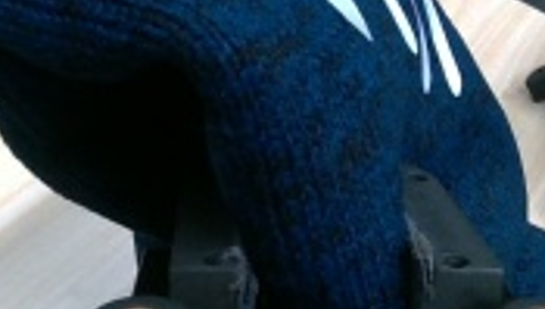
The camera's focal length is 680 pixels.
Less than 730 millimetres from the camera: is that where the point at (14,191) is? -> Yes
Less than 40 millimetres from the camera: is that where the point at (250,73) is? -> No
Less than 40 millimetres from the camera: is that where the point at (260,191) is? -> No
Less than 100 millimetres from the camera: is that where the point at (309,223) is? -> Yes
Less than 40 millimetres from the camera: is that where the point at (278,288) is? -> No
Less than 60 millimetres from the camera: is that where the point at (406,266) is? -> No
